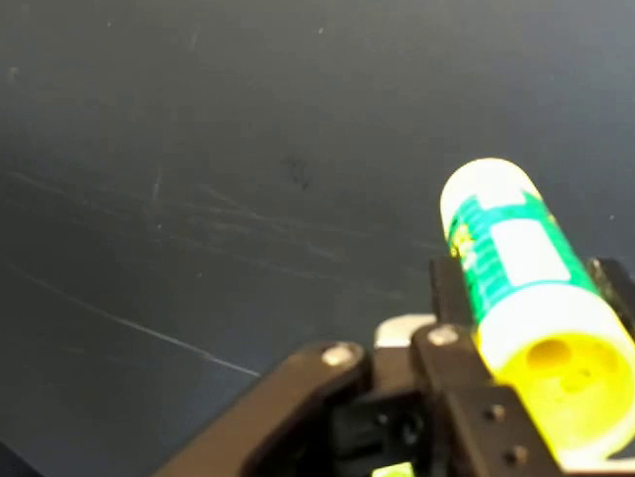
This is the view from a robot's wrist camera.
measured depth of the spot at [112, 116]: 16 in
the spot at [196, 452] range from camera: 4 in
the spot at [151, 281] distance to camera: 17 in
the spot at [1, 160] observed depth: 17 in
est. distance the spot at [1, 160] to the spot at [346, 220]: 8 in
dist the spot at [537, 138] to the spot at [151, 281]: 9 in
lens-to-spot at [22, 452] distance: 19 in
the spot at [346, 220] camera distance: 16 in
